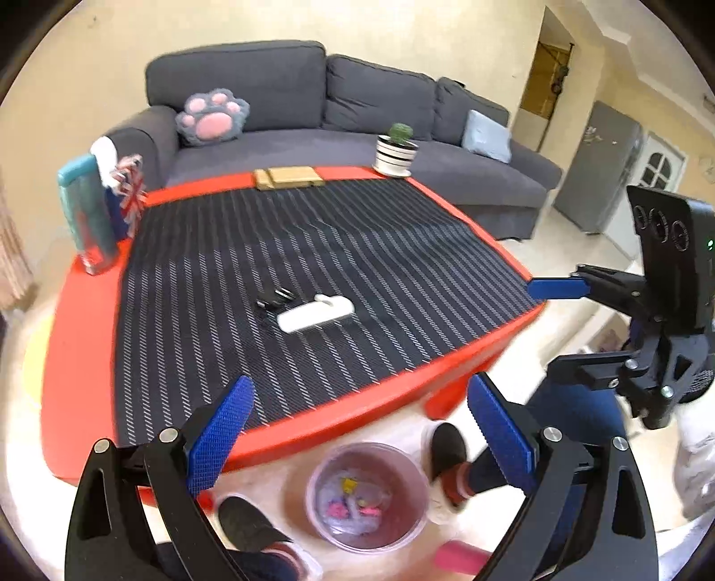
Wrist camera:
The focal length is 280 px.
How far away from the viewer does the surface at (x=198, y=349) sit? 8.7in.
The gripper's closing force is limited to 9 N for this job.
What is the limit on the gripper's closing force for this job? 9 N
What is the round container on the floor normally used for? It is normally used for collecting rubbish.
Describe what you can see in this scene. A living room is seen from above a red table covered with a black striped mat, with a few small items resting on it. Behind the table is a long sofa with cushions, and a round bin sits on the floor in front. Black gripper jaws with blue pads reach in from the bottom, and another gripper is visible on the right.
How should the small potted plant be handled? Grip it gently by the pot and keep it upright so that the plant isn't crushed and nothing spills.
Would the surface at (x=348, y=243) be farther from the viewpoint than the grey sofa at pixel (x=357, y=116)? Return a boolean. False
